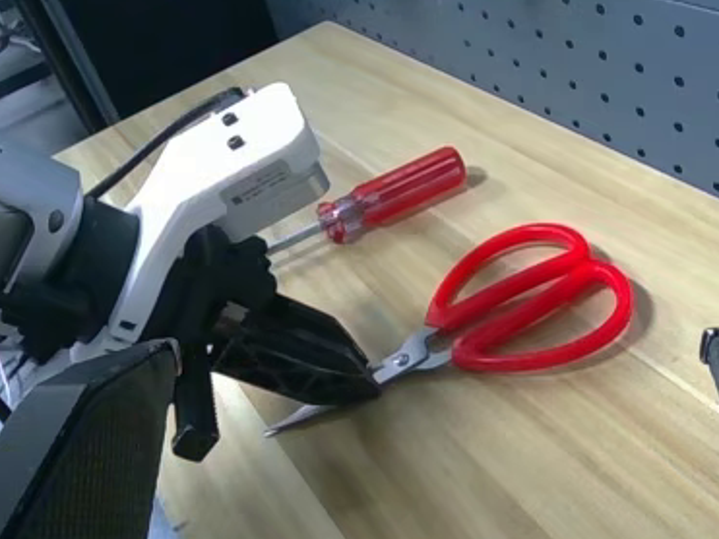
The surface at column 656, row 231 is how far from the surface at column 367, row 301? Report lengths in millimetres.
141 mm

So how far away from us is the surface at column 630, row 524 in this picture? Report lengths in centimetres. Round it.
25 cm

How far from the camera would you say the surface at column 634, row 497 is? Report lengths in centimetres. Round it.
26 cm

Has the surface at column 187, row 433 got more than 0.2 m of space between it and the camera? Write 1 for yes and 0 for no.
1

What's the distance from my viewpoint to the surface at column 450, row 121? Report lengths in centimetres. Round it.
48 cm

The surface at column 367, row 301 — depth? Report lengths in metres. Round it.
0.38 m

